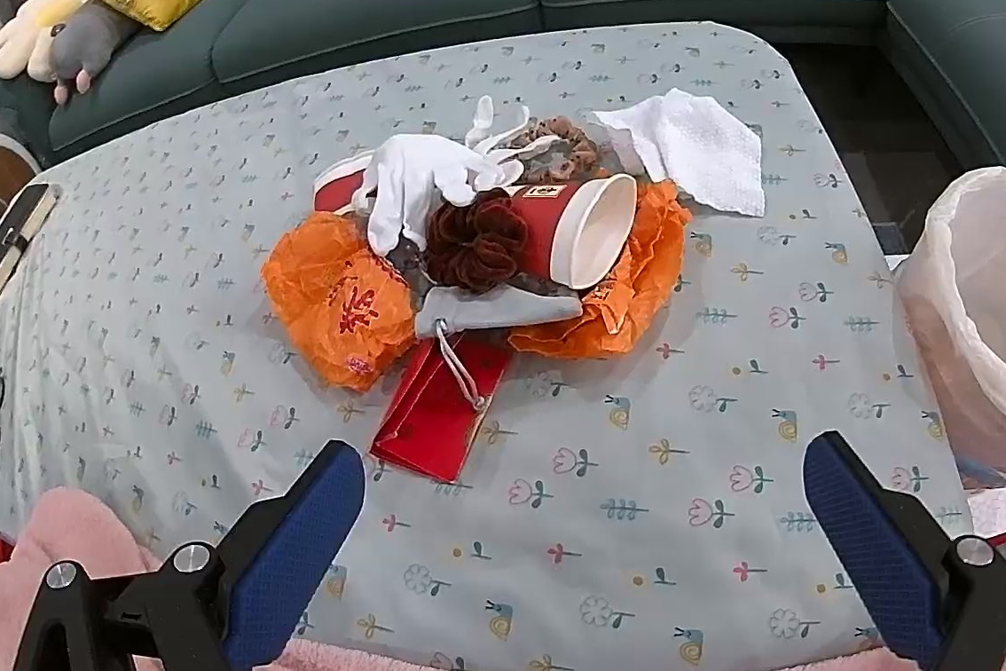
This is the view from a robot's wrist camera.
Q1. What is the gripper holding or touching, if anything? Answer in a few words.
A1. Nothing

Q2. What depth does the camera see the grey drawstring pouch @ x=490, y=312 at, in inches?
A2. 12.4

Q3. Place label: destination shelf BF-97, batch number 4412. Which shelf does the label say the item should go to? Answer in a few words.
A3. Shelf BF-97

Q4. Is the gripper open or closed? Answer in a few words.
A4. It is open

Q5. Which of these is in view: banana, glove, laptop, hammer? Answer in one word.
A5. Glove

